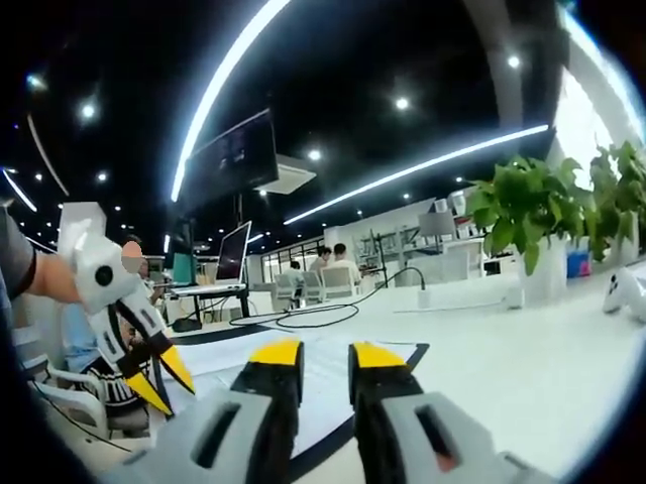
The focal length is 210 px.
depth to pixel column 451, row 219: 3.19 m
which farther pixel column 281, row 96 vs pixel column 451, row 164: pixel column 451, row 164
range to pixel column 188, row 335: 0.42 m
